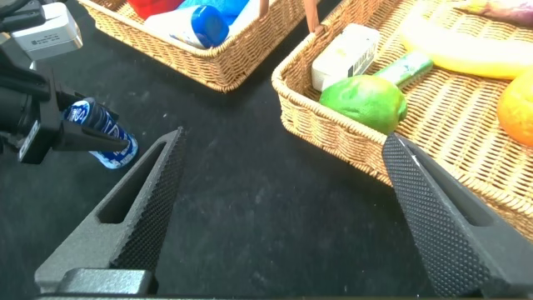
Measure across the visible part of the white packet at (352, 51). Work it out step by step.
Physical size ≈ 9.2 cm
Edge pixels: (316, 88), (374, 30)
Apparent size = sqrt((374 - 316)^2 + (88 - 30)^2) = 82 px
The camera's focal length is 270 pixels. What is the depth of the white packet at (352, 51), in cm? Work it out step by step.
Distance = focal length * physical size / apparent size = 270 * 9.2 / 82 = 30.3 cm
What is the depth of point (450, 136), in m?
0.271
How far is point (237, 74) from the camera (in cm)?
36.6
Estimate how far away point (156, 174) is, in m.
0.098
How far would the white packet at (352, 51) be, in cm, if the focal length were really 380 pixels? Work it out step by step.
Distance = focal length * physical size / apparent size = 380 * 9.2 / 82 = 42.6 cm
